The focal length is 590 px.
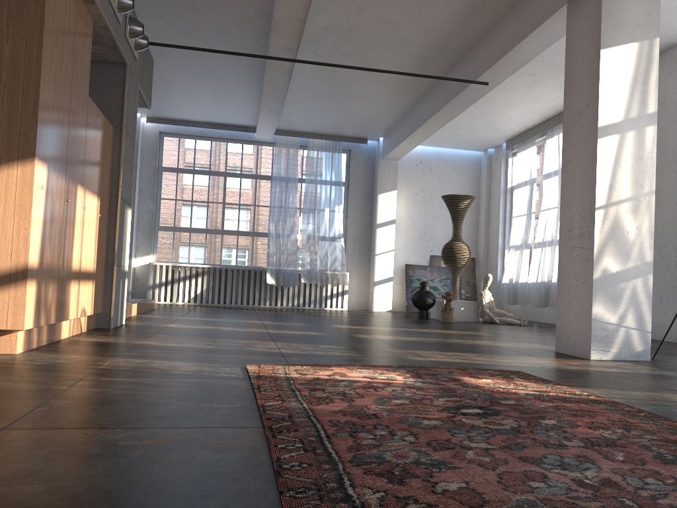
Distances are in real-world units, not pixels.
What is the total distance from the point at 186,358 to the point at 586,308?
3.36 meters

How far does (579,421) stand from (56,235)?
3.75m

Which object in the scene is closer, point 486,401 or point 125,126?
point 486,401

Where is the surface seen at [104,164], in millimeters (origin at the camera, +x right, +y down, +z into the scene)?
(-2506, -991, 5669)

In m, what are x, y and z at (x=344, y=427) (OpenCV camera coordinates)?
(-0.07, 0.59, 2.15)

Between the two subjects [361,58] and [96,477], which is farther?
[361,58]

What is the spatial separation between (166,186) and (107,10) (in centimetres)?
807

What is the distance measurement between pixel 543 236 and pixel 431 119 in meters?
3.31

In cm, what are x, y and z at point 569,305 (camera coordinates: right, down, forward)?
(189, 35, 537)

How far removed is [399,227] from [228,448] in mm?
12257

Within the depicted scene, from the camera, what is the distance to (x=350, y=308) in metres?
13.6

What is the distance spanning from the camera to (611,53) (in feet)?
16.8

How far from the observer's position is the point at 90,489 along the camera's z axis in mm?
1439

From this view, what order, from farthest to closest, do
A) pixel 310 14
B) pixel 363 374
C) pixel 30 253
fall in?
pixel 310 14 → pixel 30 253 → pixel 363 374

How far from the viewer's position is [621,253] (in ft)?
16.7

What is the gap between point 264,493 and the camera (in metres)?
1.47

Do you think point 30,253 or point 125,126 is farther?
point 125,126

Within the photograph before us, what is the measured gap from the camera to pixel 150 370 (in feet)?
10.9

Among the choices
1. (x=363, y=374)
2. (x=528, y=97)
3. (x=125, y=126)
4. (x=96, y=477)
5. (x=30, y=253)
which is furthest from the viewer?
(x=528, y=97)

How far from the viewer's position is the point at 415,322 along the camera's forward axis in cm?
954

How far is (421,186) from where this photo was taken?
14.1 metres

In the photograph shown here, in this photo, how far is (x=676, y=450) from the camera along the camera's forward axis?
2043 millimetres

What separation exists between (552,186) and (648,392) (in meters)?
8.55
